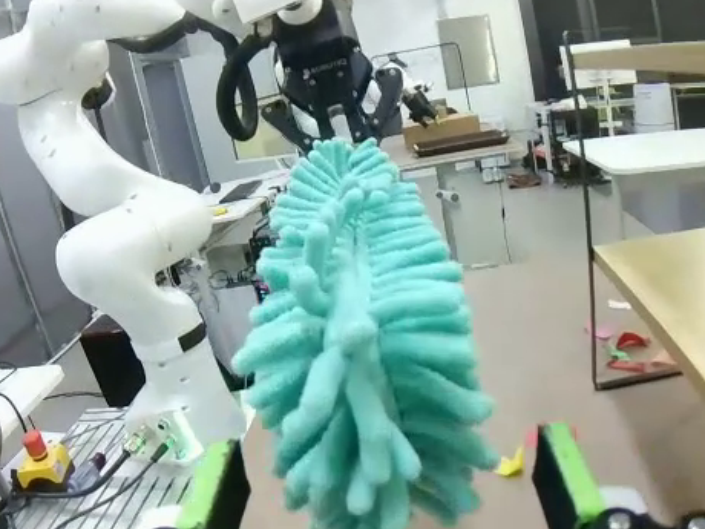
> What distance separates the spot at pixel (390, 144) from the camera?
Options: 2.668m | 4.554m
2.668m
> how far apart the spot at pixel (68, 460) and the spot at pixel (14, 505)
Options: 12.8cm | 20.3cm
12.8cm
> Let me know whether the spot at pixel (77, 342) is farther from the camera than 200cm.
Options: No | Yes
Yes
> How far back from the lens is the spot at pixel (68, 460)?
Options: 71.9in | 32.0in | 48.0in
32.0in
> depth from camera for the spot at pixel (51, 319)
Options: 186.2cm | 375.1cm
375.1cm
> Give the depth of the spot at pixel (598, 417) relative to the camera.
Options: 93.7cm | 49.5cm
49.5cm
